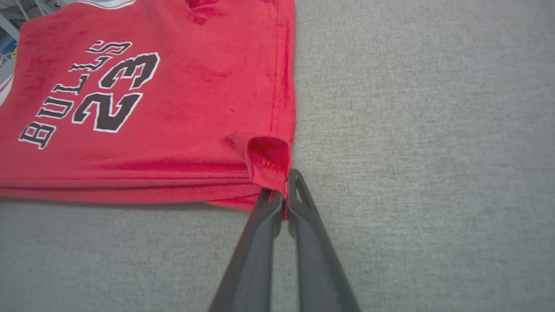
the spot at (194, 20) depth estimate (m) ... 0.214
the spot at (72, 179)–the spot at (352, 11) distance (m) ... 0.271
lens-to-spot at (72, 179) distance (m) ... 0.156
